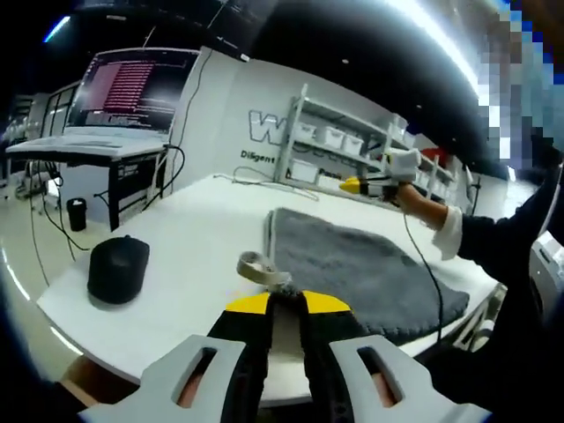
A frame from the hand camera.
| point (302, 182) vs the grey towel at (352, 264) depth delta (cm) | 231 |
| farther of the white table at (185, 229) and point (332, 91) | point (332, 91) |
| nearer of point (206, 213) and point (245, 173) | point (206, 213) |
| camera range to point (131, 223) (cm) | 23 |
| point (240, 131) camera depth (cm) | 262 |
